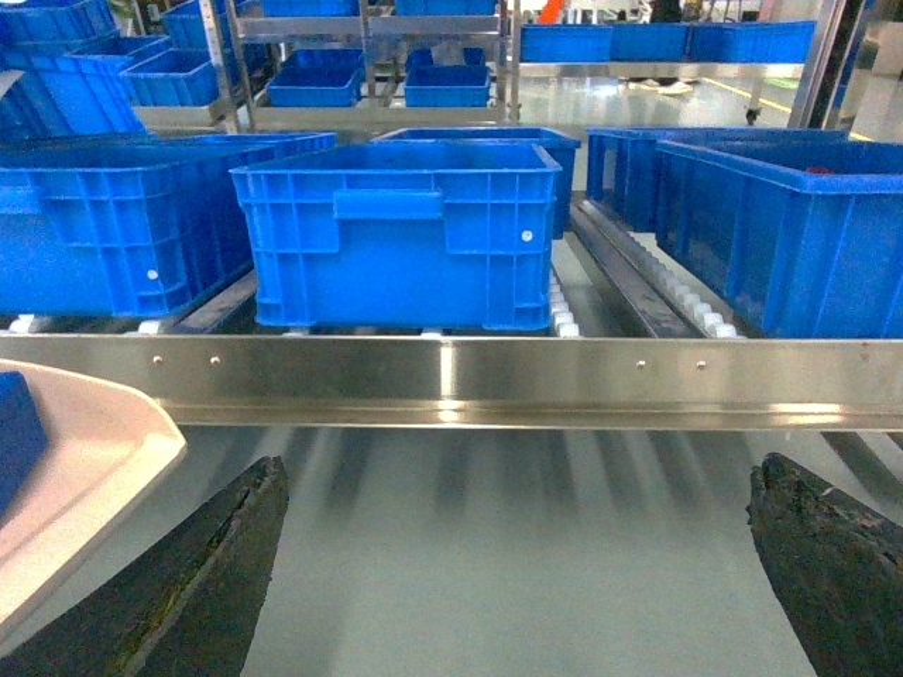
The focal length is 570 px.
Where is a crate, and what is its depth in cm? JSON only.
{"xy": [390, 233], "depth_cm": 55.3}
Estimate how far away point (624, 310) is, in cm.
66.3
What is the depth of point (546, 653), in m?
0.644
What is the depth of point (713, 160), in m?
0.693
